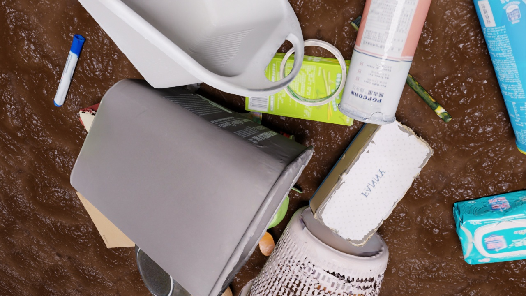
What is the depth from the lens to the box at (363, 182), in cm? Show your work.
Edge pixels: (408, 127), (332, 231)
Actual size parallel to the image plane ≈ 17.5 cm
Apparent size = √((408 − 332)² + (231 − 127)²) = 129 px
Focal length ≈ 380 px
Distance from the camera = focal length × actual size ÷ apparent size = 380 × 17.5 ÷ 129 = 51.6 cm
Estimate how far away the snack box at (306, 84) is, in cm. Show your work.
Edge pixels: (244, 103), (353, 120)
Actual size parallel to the image plane ≈ 15.2 cm
Apparent size = √((353 − 244)² + (120 − 103)²) = 110 px
Distance from the camera = focal length × actual size ÷ apparent size = 380 × 15.2 ÷ 110 = 52.5 cm
